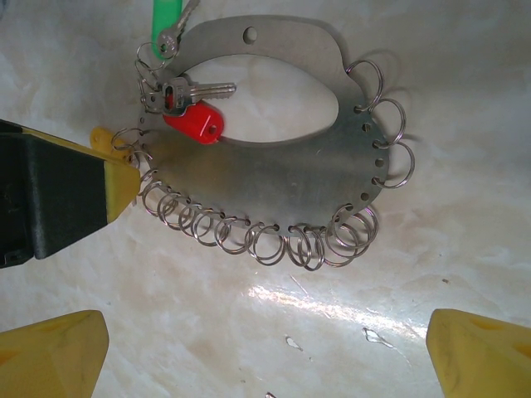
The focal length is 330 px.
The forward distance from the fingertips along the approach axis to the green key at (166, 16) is 0.17 m.
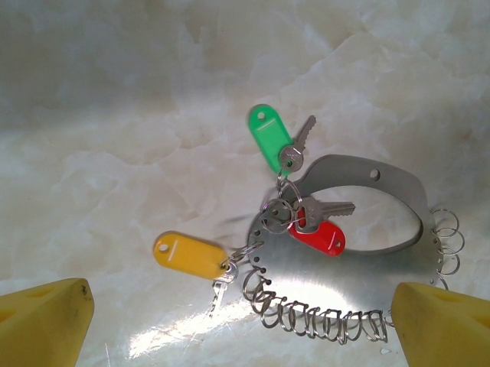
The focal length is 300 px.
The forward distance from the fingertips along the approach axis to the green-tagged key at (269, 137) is 0.12 m.
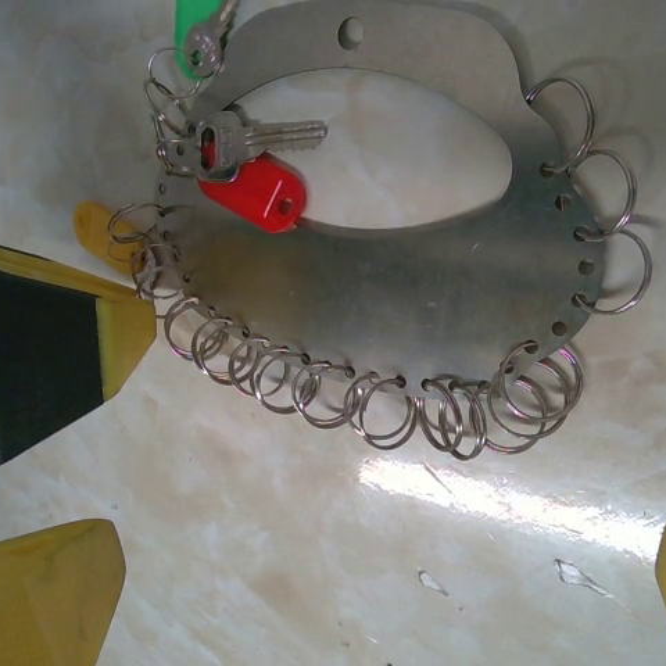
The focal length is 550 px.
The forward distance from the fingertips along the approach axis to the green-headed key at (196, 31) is 0.15 m.
